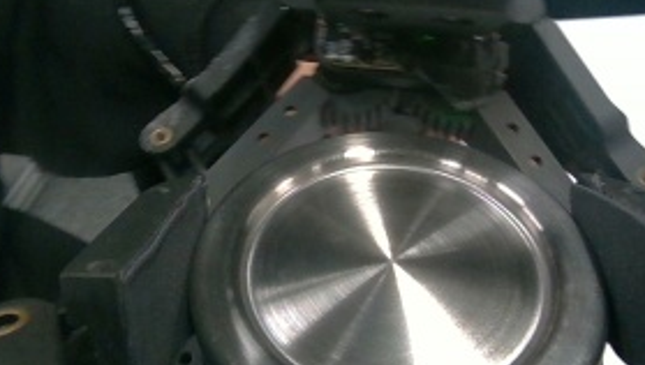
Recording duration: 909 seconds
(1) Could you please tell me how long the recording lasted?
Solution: The recording lasted 909 seconds.
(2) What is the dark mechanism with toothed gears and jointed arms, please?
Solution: A robotic gripper
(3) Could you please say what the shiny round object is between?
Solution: It is between the dark jaws of the gripper.
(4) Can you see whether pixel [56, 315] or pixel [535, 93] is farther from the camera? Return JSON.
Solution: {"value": "pixel [535, 93]"}
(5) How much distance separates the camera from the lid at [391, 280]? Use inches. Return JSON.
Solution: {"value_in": 3.1}
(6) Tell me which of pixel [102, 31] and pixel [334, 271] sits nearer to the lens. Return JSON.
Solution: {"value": "pixel [334, 271]"}
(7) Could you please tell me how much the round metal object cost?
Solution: I'm afraid the photo can't show what it cost.
